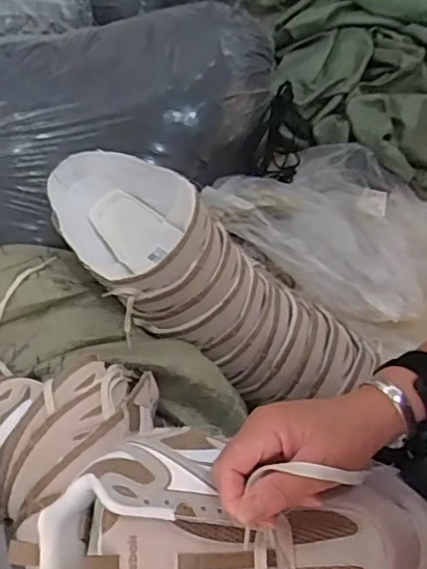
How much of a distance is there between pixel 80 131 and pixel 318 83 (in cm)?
47.0

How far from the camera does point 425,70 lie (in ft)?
3.827

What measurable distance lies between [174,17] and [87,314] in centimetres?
60.6

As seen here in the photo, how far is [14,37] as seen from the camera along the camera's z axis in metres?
1.173

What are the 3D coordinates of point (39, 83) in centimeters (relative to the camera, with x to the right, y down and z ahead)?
(-28.8, -33.1, 104.5)

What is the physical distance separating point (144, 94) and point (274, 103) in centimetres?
24.9

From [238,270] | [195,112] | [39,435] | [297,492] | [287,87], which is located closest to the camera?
[297,492]

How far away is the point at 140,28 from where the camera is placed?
1118 millimetres

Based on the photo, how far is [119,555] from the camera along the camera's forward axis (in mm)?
385

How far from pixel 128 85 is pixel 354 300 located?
0.503m

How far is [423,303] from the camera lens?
0.958 m

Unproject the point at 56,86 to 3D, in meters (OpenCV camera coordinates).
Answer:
(-0.260, -0.325, 1.041)

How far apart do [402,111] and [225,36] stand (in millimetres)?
338

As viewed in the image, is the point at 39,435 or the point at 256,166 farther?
the point at 256,166

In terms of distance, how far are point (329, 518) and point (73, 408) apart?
0.274 m

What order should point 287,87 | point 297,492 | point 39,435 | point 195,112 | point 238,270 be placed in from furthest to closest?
1. point 287,87
2. point 195,112
3. point 238,270
4. point 39,435
5. point 297,492

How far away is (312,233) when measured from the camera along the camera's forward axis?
3.186ft

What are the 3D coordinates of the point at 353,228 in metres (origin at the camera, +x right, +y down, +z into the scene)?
(0.224, -0.089, 1.000)

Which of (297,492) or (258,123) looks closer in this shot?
(297,492)

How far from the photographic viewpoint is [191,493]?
403mm

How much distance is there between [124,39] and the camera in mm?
1106

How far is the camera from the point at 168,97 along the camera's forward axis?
40.07 inches

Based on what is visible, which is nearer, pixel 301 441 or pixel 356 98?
pixel 301 441
